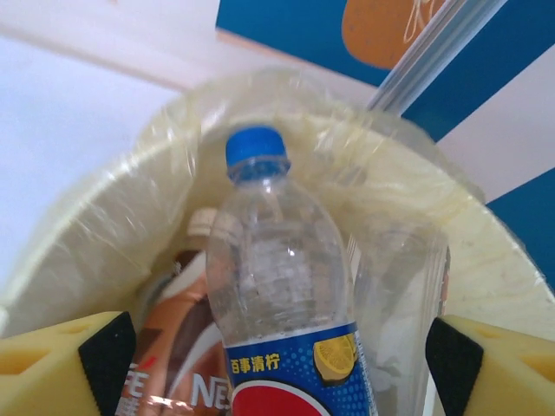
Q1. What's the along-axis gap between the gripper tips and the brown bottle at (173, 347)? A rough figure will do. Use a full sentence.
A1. The approach-axis offset between the TCP and the brown bottle at (173, 347) is 45 millimeters.

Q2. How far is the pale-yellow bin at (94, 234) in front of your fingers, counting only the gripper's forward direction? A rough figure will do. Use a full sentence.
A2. For the fingertips to be even with the pale-yellow bin at (94, 234), the arm must advance 47 millimeters.

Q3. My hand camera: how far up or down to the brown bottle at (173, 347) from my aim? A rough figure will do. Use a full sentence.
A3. According to the wrist camera, the brown bottle at (173, 347) sits relative to the claw's center line at 59 millimeters down.

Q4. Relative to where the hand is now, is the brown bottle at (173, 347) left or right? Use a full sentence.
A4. With the gripper as reference, the brown bottle at (173, 347) sits to the left.

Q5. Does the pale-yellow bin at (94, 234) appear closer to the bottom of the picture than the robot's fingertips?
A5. No.

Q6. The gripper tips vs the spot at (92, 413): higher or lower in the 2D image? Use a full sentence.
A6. The gripper tips are higher in the 2D image.

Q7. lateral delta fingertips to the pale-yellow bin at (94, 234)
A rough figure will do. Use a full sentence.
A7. To line the gripper up with the pale-yellow bin at (94, 234), it needs to move 75 millimeters left.

